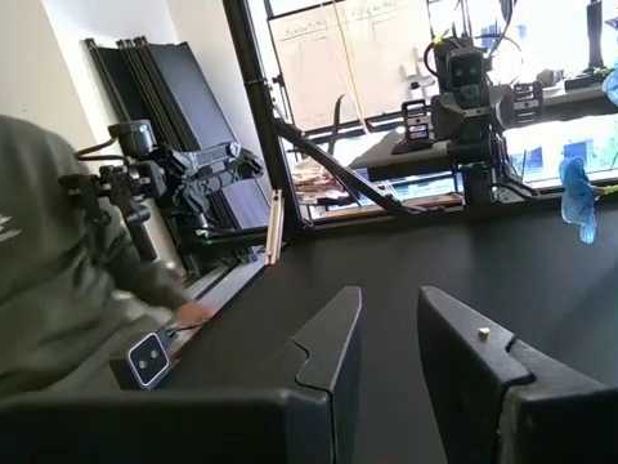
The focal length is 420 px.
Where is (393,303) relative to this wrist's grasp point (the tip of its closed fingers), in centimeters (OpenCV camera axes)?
(8.2, 6.9, 40.3)

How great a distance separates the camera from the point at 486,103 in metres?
0.52

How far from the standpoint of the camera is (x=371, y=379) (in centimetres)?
39.1

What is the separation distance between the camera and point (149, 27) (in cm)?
377.0

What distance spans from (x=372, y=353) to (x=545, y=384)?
0.39 metres

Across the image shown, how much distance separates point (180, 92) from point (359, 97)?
1.50 meters

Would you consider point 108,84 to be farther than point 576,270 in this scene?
Yes

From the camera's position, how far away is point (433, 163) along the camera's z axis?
1078mm

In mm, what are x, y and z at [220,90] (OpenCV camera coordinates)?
(-790, -1286, 3950)

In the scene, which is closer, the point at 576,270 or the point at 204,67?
the point at 576,270

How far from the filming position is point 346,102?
352.7cm

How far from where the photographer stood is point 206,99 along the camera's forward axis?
12.626 ft

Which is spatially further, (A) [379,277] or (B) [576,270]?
(A) [379,277]

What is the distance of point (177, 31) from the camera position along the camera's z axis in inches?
153.23

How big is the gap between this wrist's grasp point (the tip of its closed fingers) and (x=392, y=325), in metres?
0.38

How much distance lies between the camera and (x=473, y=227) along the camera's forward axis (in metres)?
0.68

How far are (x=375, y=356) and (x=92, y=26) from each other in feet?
12.33

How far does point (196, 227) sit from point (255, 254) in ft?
0.61

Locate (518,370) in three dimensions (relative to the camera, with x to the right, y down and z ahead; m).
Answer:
(0.032, 0.021, 0.061)

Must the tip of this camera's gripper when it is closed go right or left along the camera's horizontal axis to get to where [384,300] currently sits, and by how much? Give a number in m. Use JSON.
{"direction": "right", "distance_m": 0.073}

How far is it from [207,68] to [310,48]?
3.351 feet

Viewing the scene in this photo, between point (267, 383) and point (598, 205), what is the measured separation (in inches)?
29.32

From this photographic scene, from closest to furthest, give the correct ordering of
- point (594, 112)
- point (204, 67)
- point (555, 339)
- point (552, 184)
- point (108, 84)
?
1. point (555, 339)
2. point (552, 184)
3. point (594, 112)
4. point (108, 84)
5. point (204, 67)

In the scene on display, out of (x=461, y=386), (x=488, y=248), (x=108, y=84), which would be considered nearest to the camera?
(x=461, y=386)

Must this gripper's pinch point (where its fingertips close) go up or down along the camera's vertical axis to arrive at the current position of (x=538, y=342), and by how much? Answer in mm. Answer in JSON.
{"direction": "down", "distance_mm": 85}

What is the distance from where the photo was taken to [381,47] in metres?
3.34

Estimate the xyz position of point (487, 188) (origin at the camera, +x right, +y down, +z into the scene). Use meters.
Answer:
(0.309, -0.075, 0.702)
